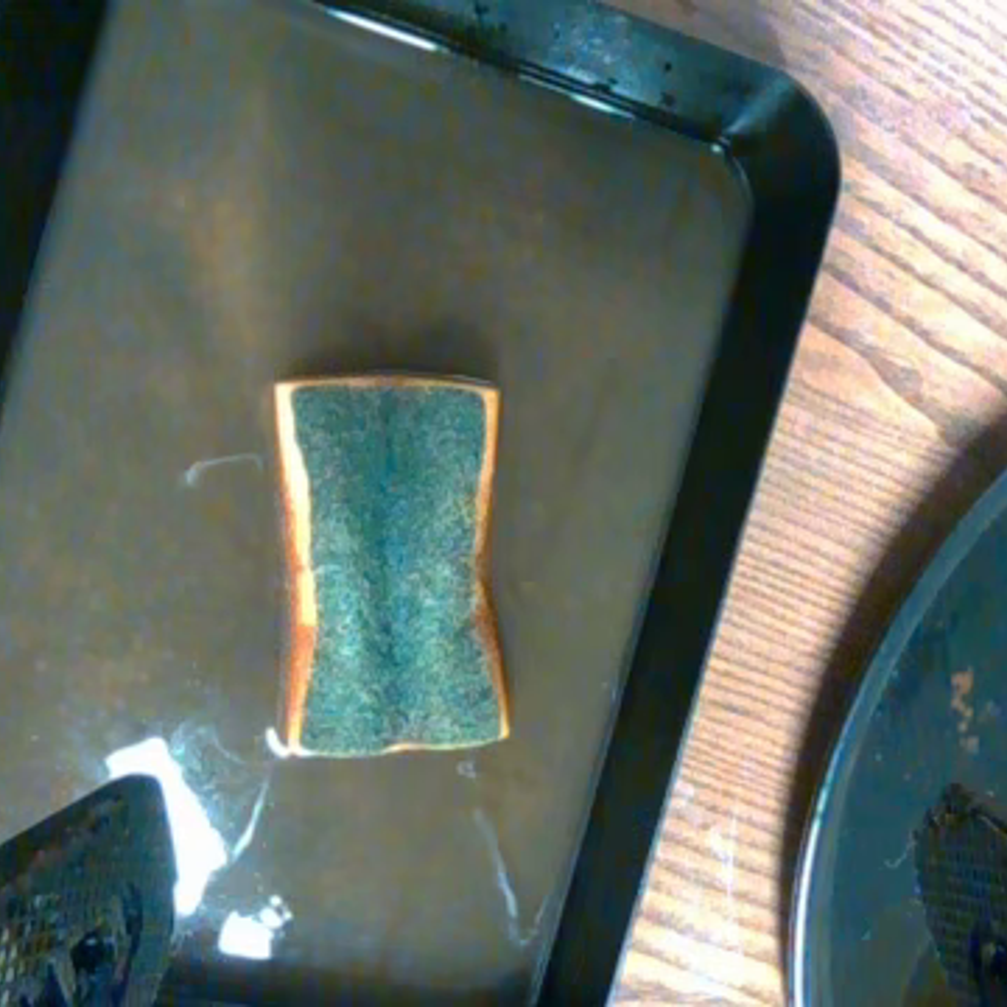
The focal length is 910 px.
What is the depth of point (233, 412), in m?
0.23
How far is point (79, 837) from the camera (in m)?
0.08
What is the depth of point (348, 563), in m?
0.22
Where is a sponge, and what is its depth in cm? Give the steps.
Pixel: (393, 569)
Opposite edges: (390, 376), (390, 753)
Apparent size = 753 - 376 = 377 px
True size ≈ 9.4 cm
Depth = focal length · true size / apparent size = 910 · 9.4 / 377 = 22.7 cm
